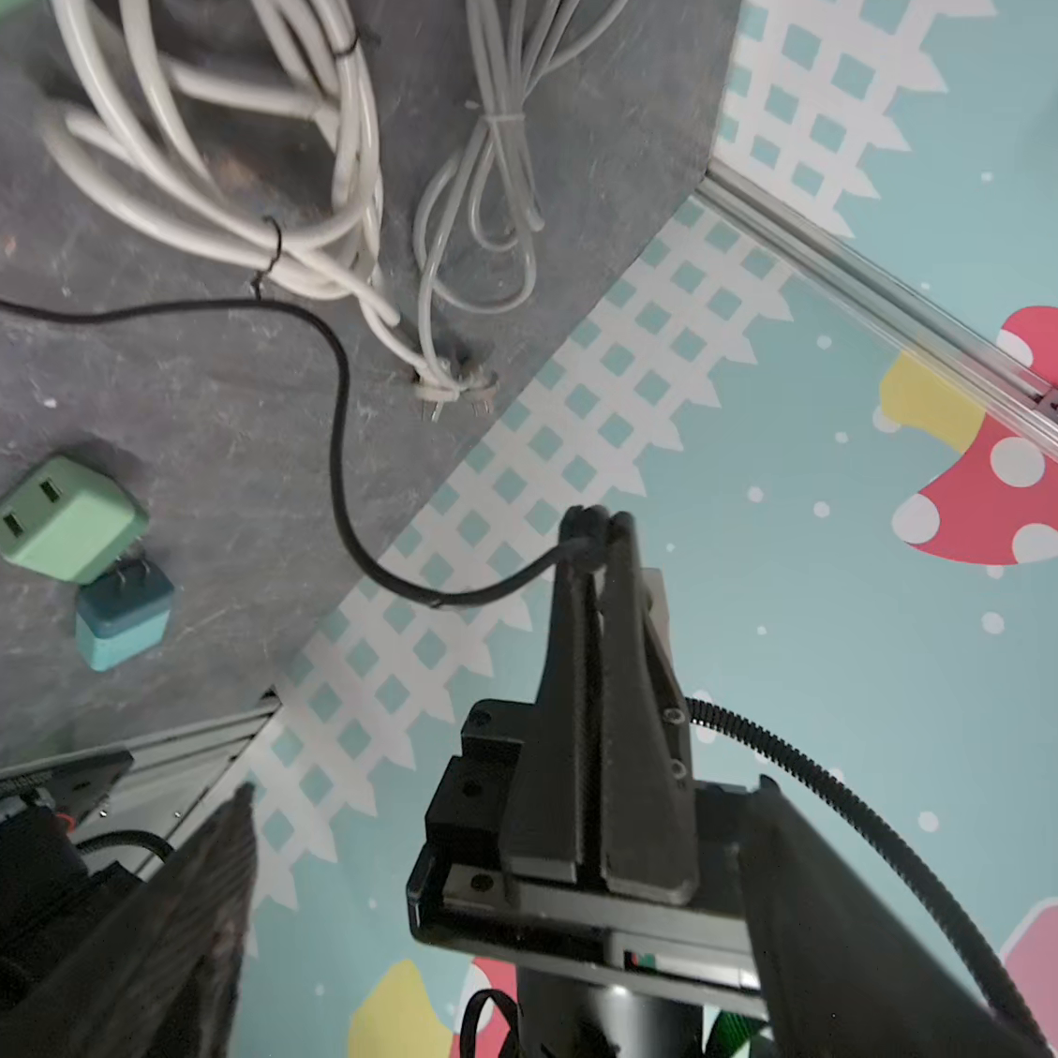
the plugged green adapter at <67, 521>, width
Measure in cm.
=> Roughly 5 cm.
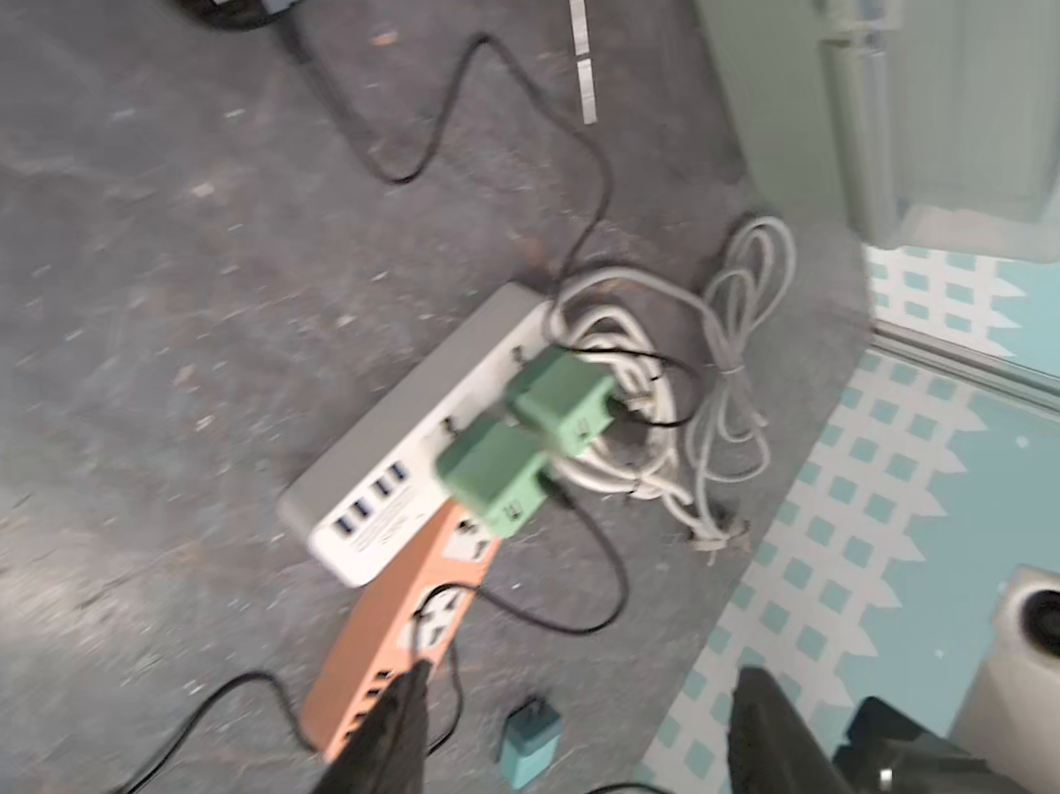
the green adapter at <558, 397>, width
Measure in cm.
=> Roughly 5 cm.
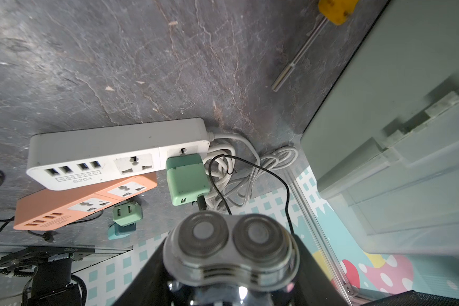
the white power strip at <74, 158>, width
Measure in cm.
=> Roughly 5 cm.
